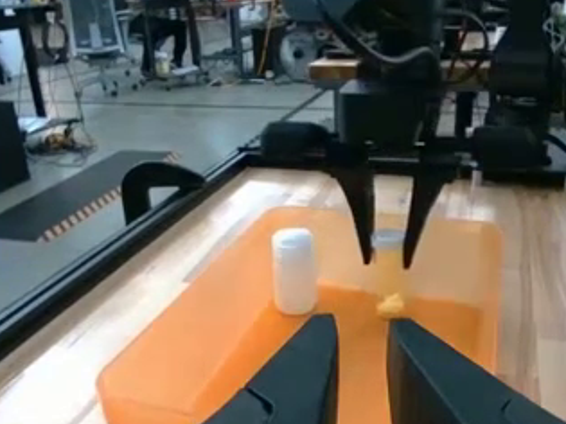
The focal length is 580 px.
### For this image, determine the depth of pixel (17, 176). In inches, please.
Around 137.1 in.

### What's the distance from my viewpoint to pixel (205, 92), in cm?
Around 497.5 cm.

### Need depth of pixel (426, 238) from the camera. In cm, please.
Around 44.8 cm.

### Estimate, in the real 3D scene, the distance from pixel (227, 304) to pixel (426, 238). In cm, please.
Around 16.2 cm.

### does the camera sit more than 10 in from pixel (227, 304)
Yes.

